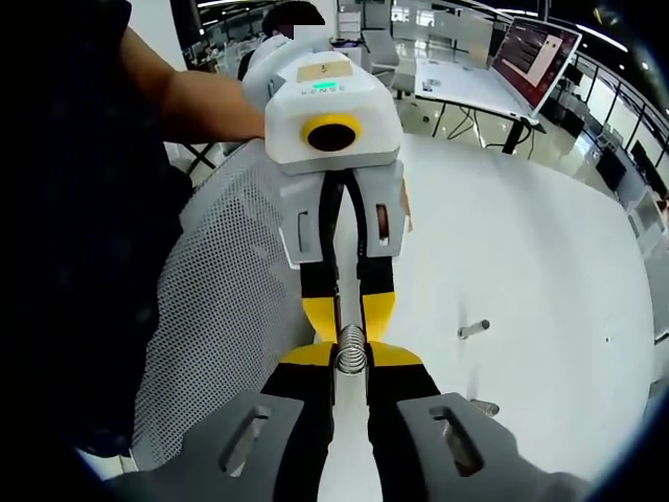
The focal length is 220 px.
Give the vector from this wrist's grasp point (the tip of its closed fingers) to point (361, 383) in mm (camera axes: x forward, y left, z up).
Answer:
(92, -16, -96)

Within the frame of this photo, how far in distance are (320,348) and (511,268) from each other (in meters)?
0.325

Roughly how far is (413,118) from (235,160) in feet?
7.443

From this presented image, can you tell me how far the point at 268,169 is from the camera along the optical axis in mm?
219

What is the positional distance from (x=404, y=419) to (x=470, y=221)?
35.0cm

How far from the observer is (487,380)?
7.75 inches

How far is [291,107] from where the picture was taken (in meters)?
0.079

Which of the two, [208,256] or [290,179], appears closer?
[290,179]

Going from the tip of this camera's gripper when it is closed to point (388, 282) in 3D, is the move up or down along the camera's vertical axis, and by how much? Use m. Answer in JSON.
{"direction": "up", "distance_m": 0.038}

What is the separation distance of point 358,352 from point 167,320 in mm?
153

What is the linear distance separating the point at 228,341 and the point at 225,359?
0.063ft

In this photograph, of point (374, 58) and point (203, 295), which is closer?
point (203, 295)

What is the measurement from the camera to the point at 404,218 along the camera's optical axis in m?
0.139

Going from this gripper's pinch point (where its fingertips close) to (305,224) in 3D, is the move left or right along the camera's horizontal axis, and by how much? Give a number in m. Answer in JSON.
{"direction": "left", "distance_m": 0.029}

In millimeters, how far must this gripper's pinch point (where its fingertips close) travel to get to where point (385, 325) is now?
27

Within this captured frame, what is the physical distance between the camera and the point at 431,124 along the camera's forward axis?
1848 mm

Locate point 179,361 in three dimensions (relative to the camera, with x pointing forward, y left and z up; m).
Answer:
(0.132, 0.142, -0.100)

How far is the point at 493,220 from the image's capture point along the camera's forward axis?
32.0 cm

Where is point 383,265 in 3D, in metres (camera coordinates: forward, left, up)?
(0.139, -0.025, -0.012)

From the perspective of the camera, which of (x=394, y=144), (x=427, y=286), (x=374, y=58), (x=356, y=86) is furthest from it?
(x=374, y=58)

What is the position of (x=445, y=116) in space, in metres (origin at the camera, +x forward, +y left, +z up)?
(1.958, -1.137, 1.433)

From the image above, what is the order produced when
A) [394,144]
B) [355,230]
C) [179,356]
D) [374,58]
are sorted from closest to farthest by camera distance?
[394,144]
[179,356]
[355,230]
[374,58]

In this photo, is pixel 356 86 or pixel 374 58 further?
pixel 374 58

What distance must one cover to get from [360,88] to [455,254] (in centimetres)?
28.0

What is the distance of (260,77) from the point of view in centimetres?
8.6

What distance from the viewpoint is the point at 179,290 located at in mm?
143

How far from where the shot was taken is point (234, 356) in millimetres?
184
